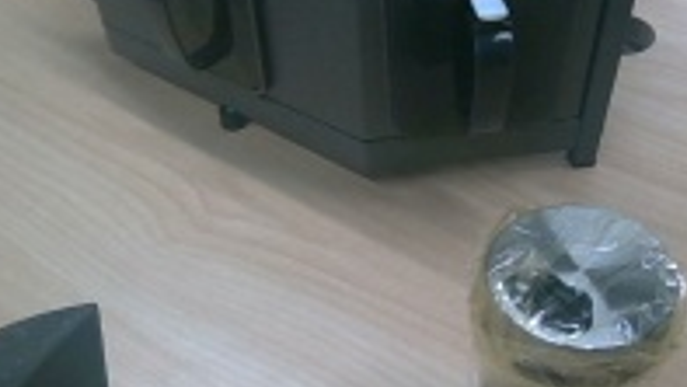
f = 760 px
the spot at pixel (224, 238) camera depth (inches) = 17.5
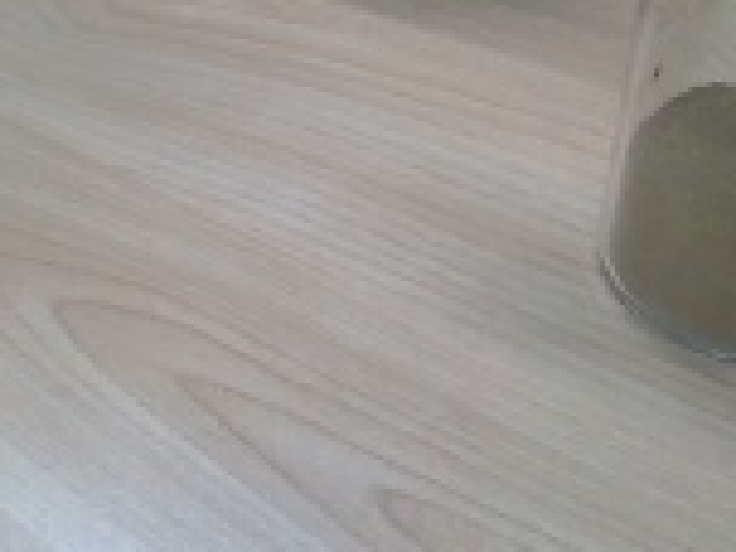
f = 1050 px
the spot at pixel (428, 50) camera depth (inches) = 14.8
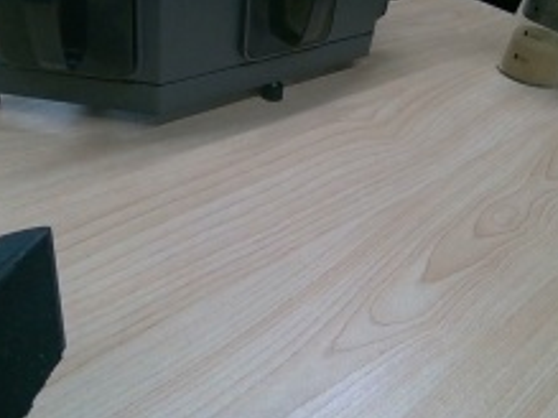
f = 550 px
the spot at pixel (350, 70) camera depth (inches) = 21.7
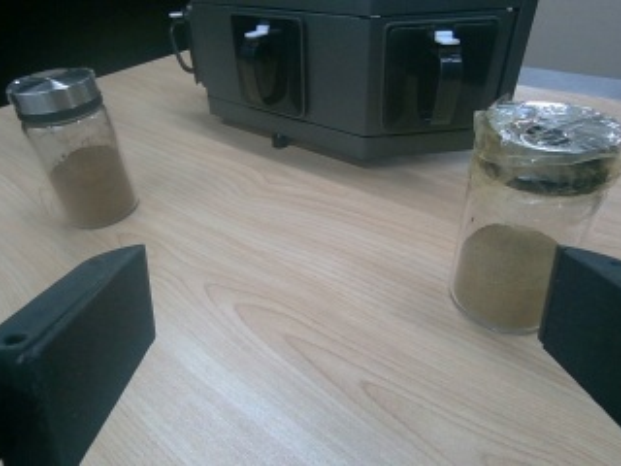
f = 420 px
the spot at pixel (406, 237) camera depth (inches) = 13.6
